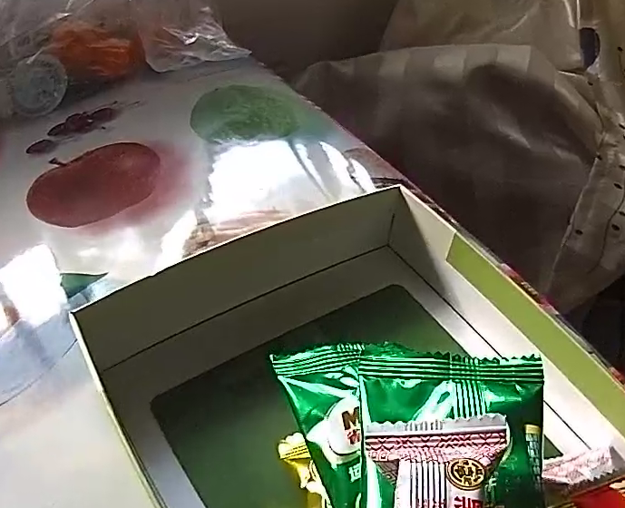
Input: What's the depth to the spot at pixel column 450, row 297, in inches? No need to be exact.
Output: roughly 9 inches
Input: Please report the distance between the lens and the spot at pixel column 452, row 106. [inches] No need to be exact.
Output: roughly 21 inches
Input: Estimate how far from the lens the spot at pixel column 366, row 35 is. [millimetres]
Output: roughly 647 millimetres
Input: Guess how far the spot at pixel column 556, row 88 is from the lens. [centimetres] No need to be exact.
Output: roughly 51 centimetres
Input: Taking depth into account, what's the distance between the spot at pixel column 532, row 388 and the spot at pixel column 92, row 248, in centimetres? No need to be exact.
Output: roughly 22 centimetres
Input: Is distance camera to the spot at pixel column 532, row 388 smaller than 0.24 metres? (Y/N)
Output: Y
